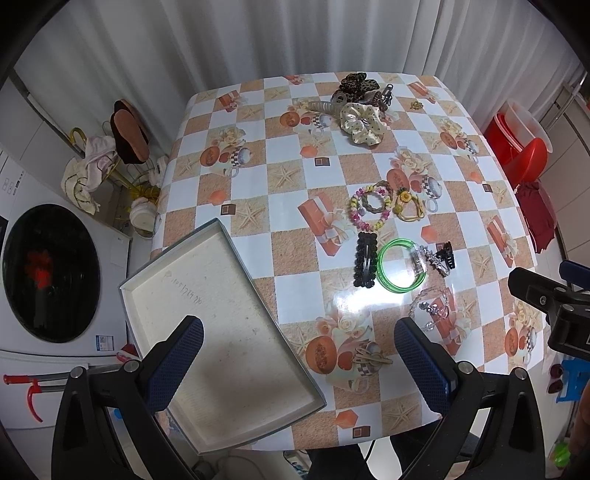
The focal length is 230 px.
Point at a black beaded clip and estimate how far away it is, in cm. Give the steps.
Location: (365, 262)
Opposite edges: (364, 287), (368, 232)
Size in the image = √((368 − 364)² + (287 − 232)²) = 55 px
Physical size ≈ 8.0 cm
Distance from the camera = focal length × physical size / size in the image = 230 × 8.0 / 55 = 33.5 cm
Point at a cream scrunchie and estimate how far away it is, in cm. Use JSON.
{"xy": [363, 124], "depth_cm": 35.2}
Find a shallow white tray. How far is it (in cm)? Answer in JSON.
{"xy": [173, 270], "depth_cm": 32.1}
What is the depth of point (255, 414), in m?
0.255
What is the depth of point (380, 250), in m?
0.316
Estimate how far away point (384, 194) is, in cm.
33.2
